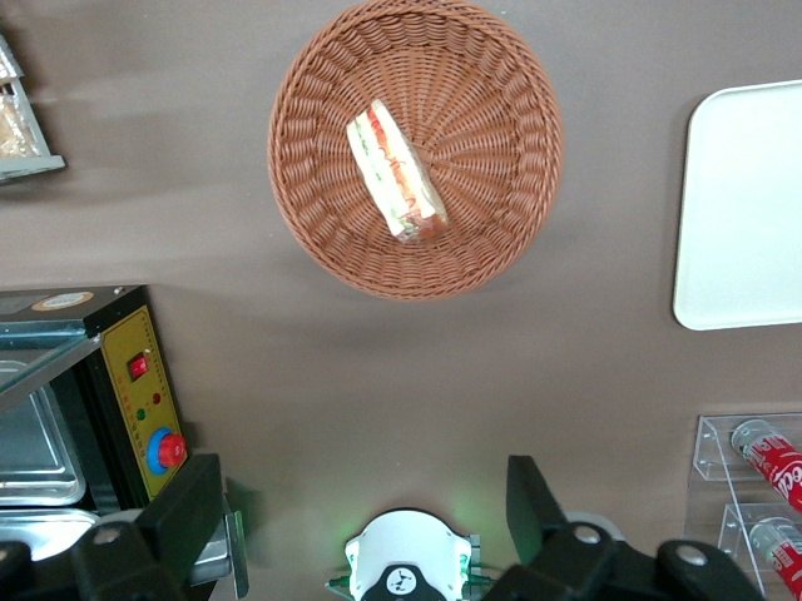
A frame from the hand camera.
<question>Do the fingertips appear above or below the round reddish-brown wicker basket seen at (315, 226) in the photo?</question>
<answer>Below.</answer>
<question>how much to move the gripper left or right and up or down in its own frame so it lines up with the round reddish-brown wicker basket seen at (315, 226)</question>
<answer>83 mm to the left; 78 mm up.</answer>
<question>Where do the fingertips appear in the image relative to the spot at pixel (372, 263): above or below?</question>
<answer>Below.</answer>
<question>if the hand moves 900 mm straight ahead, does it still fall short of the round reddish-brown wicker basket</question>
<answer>No.</answer>
